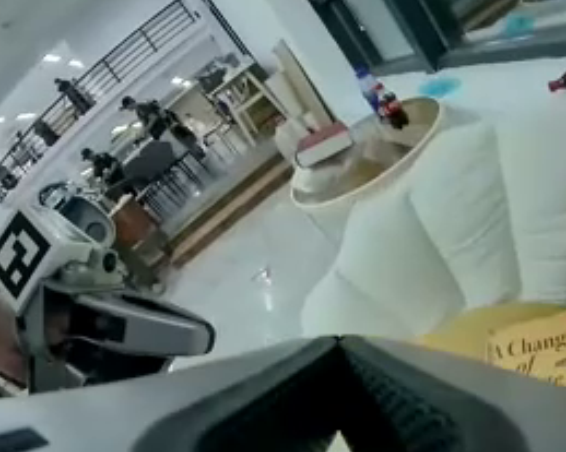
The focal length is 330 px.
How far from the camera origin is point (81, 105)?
4.976 m

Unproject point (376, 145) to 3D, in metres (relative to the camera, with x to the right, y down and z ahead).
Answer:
(0.267, -0.230, 0.903)

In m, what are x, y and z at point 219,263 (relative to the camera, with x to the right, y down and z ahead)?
(-0.432, 0.255, 2.316)

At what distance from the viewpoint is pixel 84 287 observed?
0.248 meters

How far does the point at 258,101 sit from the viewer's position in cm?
300.9

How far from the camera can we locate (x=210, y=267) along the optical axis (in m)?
2.347

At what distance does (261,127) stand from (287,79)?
0.640 metres

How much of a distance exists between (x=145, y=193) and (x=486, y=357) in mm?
3346

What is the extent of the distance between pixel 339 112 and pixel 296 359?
2198 mm

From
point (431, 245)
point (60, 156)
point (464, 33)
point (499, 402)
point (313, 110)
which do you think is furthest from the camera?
point (60, 156)

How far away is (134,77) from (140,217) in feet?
11.628

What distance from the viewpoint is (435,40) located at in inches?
46.76

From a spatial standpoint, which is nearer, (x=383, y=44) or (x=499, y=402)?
(x=499, y=402)

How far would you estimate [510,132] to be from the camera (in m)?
0.498

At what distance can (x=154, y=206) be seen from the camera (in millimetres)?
3453

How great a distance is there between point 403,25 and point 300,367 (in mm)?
1504

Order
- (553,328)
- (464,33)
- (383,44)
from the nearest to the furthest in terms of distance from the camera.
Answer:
(553,328)
(464,33)
(383,44)

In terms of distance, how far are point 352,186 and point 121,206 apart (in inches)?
92.04

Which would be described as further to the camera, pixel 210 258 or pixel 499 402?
pixel 210 258

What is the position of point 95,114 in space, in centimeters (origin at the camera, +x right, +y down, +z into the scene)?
(-300.4, -162.5, 483.6)

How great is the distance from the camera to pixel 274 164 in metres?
2.724

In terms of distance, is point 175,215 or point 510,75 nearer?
point 510,75

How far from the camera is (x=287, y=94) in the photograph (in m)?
2.696
